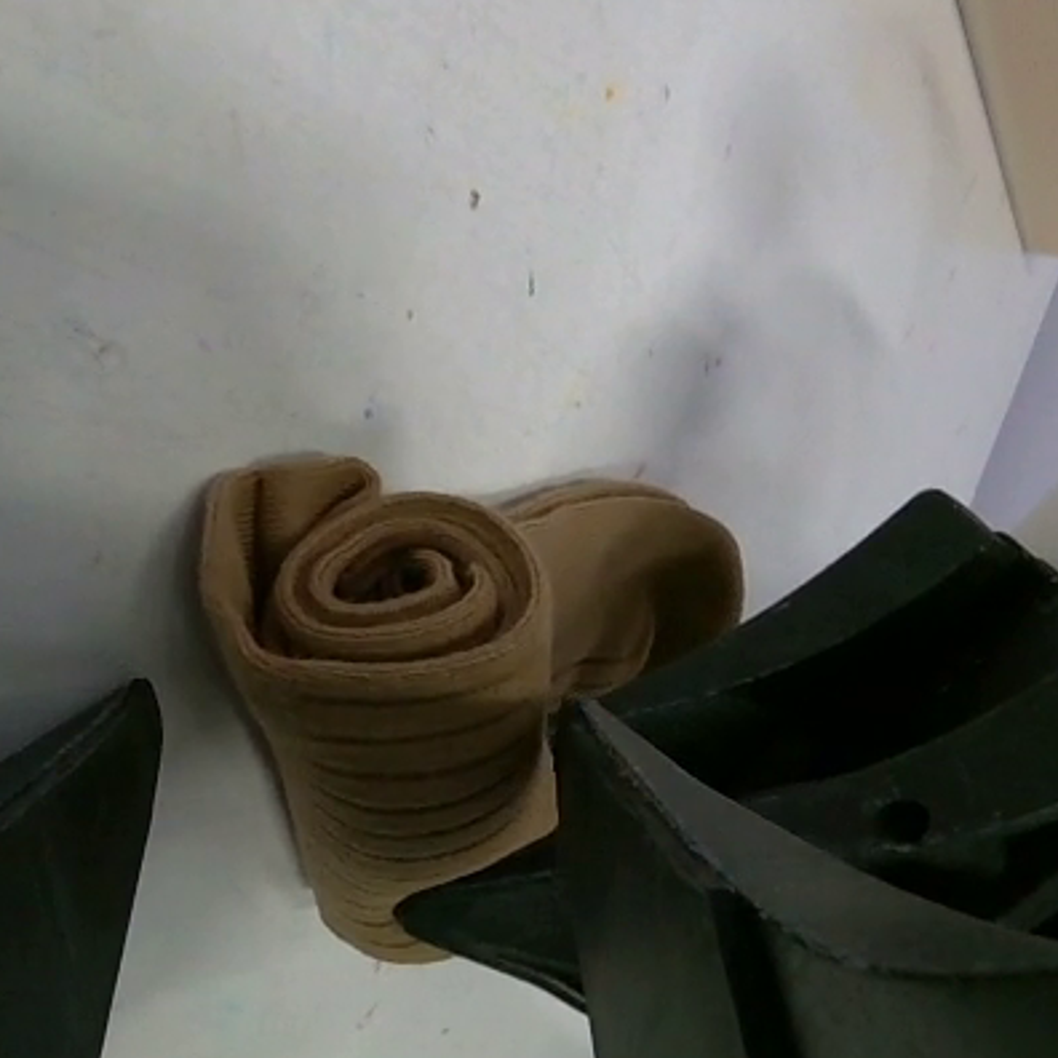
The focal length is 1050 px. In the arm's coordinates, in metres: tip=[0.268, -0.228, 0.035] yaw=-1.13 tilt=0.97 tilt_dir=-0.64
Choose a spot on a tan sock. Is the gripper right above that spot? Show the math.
Tan sock: pixel (402, 637)
Spot straight below the gripper: (352, 716)
Gap right in the picture ≈ 0.004 m
Gap up in the picture ≈ 0.014 m
Picture right, in the arm's axes = (cos(yaw), sin(yaw)) = (cos(-1.13), sin(-1.13)) = (0.427, -0.904)
Picture up, in the arm's axes = (-sin(yaw), cos(yaw)) = (0.904, 0.427)
Move = gap right × picture right + gap up × picture up = 0.004 × (0.427, -0.904) + 0.014 × (0.904, 0.427) = (0.014, 0.002) m
Target = tip + move = (0.268, -0.228) + (0.014, 0.002) = (0.282, -0.226) m
Length of the move = √(0.014² + 0.002²) = 0.014 m
Lined up (within 0.02 m)? 0.014 < 0.02, so yes
